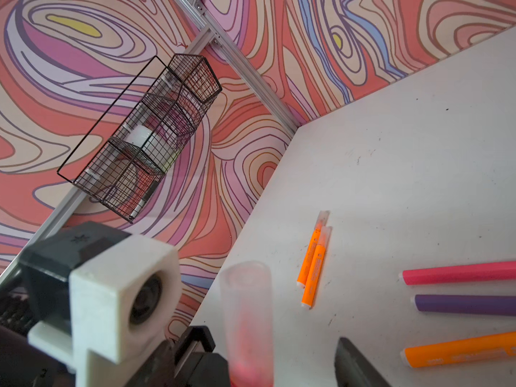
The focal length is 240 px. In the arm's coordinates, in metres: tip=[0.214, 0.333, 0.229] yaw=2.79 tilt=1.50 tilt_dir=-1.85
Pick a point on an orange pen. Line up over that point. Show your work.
Orange pen: pixel (313, 278)
Where the gripper would land: (247, 351)
Offset right in the image ≈ -0.062 m (measured in the arm's xy plane; from this camera angle, the point appears right of the landing spot)
Offset up in the image ≈ 0.209 m
Image right, in the arm's axes = (cos(yaw), sin(yaw)) = (cos(2.79), sin(2.79)) = (-0.939, 0.344)
Image up, in the arm's axes = (-sin(yaw), cos(yaw)) = (-0.344, -0.939)
Move = offset right × image right + offset up × image up = -0.062 × (-0.939, 0.344) + 0.209 × (-0.344, -0.939) = (-0.014, -0.218) m
Target = tip + move = (0.214, 0.333) + (-0.014, -0.218) = (0.200, 0.115) m
Length of the move = √((-0.014)² + (-0.218)²) = 0.218 m
Lined up to begin with (within 0.02 m)? 0.218 ≥ 0.02, so no
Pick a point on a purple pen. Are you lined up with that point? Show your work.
Purple pen: pixel (482, 305)
Where the gripper would land: (247, 351)
Offset right in the image ≈ 0.084 m
Offset up in the image ≈ 0.082 m
Image right, in the arm's axes = (cos(yaw), sin(yaw)) = (cos(2.79), sin(2.79)) = (-0.939, 0.344)
Image up, in the arm's axes = (-sin(yaw), cos(yaw)) = (-0.344, -0.939)
Move = offset right × image right + offset up × image up = 0.084 × (-0.939, 0.344) + 0.082 × (-0.344, -0.939) = (-0.107, -0.048) m
Target = tip + move = (0.214, 0.333) + (-0.107, -0.048) = (0.107, 0.285) m
Length of the move = √((-0.107)² + (-0.048)²) = 0.117 m
Lined up (within 0.02 m)? 0.117 ≥ 0.02, so no
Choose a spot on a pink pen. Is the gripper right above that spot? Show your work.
Pink pen: pixel (501, 271)
Where the gripper would land: (247, 351)
Offset right in the image ≈ 0.113 m
Offset up in the image ≈ 0.099 m
Image right, in the arm's axes = (cos(yaw), sin(yaw)) = (cos(2.79), sin(2.79)) = (-0.939, 0.344)
Image up, in the arm's axes = (-sin(yaw), cos(yaw)) = (-0.344, -0.939)
Move = offset right × image right + offset up × image up = 0.113 × (-0.939, 0.344) + 0.099 × (-0.344, -0.939) = (-0.140, -0.054) m
Target = tip + move = (0.214, 0.333) + (-0.140, -0.054) = (0.074, 0.279) m
Length of the move = √((-0.140)² + (-0.054)²) = 0.150 m
Lined up (within 0.02 m)? 0.150 ≥ 0.02, so no
